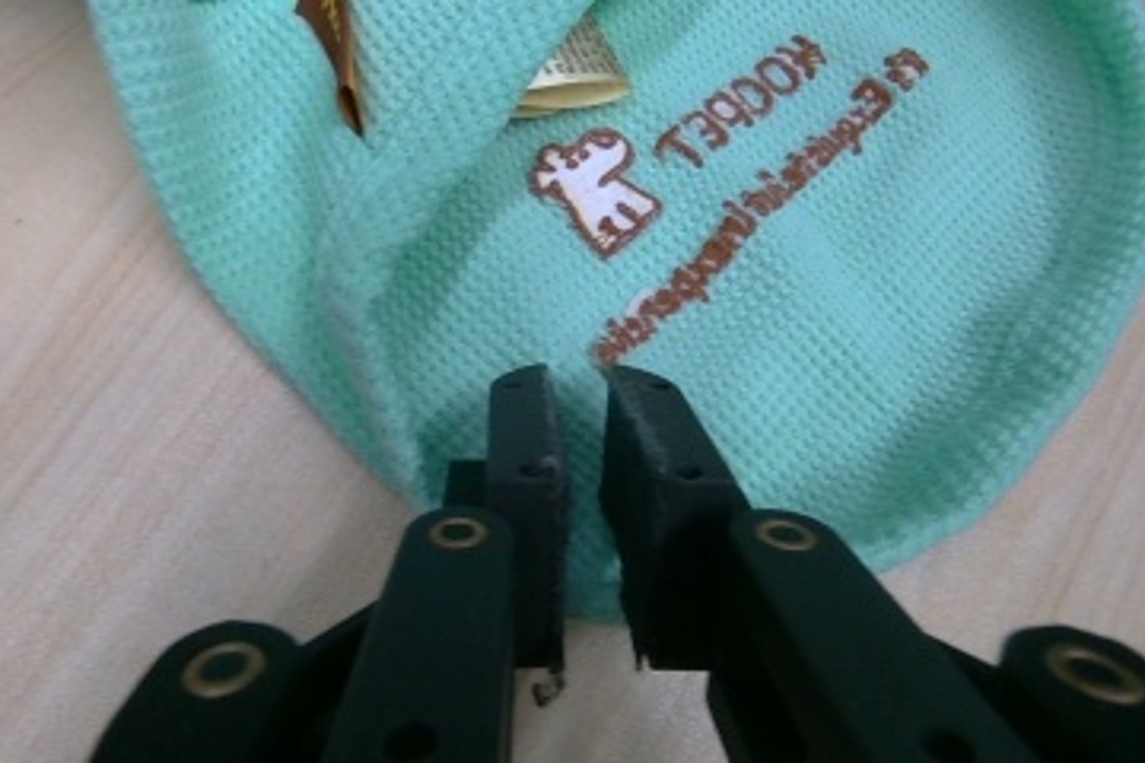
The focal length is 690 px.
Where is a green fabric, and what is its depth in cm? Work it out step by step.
Position in the image: (885, 357)
Opposite edges: (224, 308), (1130, 308)
Apparent span = 1130 − 224 = 906 px
True span ≈ 14.2 cm
Distance from the camera = focal length × true span / apparent span = 690 × 14.2 / 906 = 10.8 cm
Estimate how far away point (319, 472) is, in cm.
11.2
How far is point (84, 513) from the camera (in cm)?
10.7
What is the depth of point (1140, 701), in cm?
5.3
